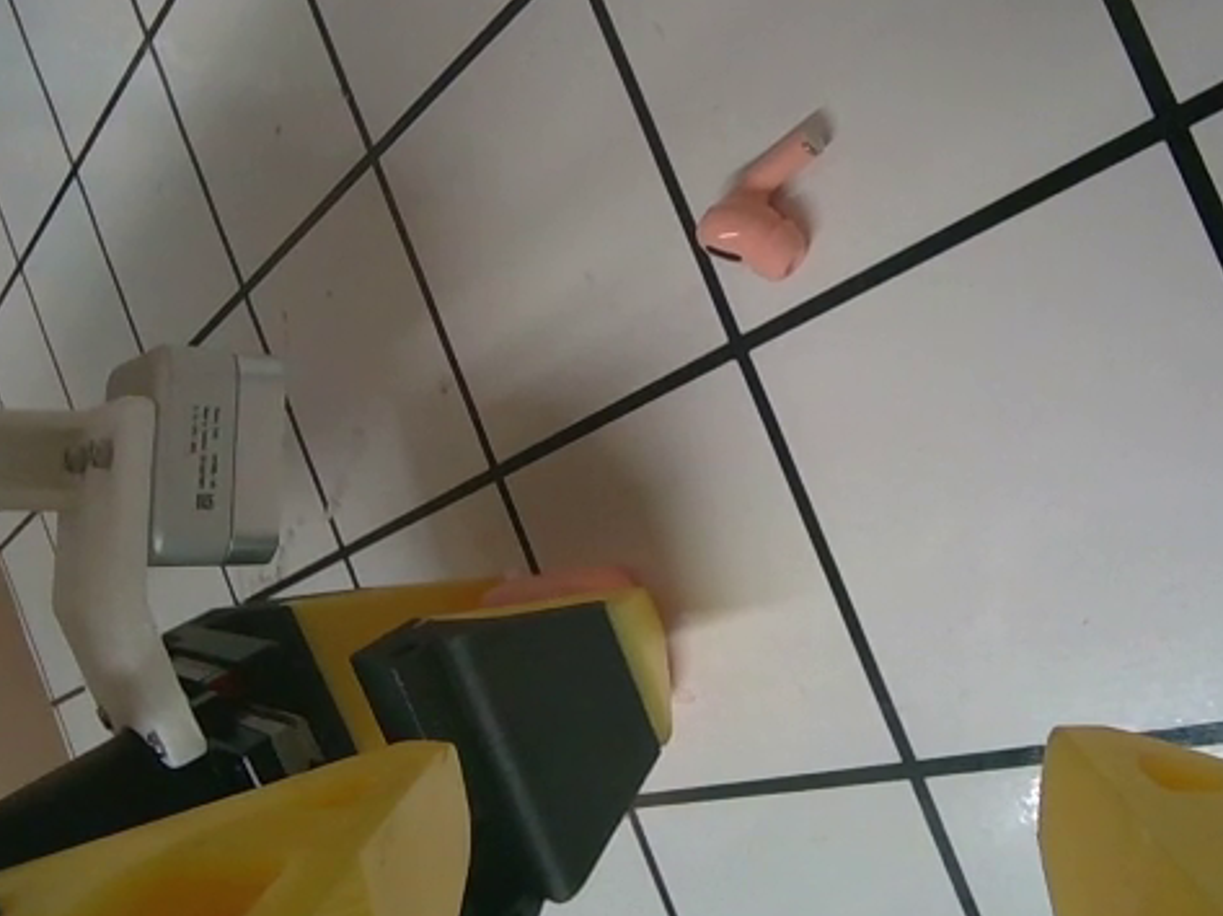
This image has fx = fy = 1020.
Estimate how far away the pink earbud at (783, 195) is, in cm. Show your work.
Physical size ≈ 1.8 cm
Opposite edges: (747, 164), (811, 220)
Size in the image = sqrt((811 - 747)^2 + (220 - 164)^2) = 85 px
Depth = focal length * physical size / size in the image = 1020 * 1.8 / 85 = 21.6 cm
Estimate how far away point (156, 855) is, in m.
0.07
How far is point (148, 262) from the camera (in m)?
0.41
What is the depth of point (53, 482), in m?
0.19
